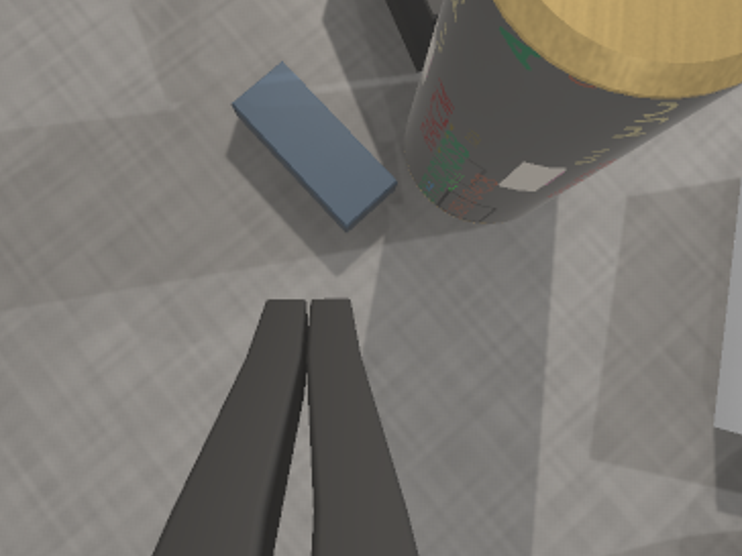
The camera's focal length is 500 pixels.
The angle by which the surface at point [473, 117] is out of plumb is 0°.
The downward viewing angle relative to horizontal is 84°.
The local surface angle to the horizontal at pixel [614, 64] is 44°.
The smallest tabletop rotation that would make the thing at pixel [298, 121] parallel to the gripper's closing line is 48°.
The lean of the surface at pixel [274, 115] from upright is 90°.
